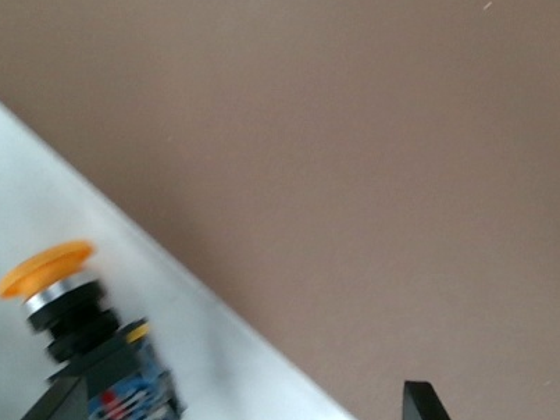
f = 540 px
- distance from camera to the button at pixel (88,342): 19 centimetres.
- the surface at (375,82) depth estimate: 46 centimetres.
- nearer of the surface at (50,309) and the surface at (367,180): The surface at (50,309).
